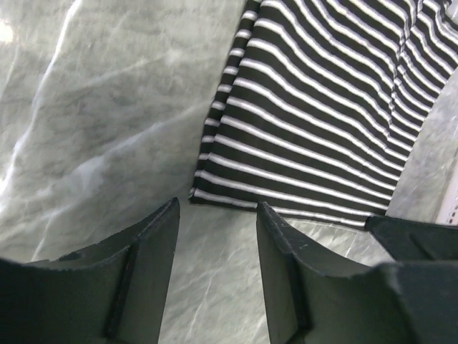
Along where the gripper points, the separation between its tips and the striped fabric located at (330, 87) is 7.0 centimetres.
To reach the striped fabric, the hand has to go right.
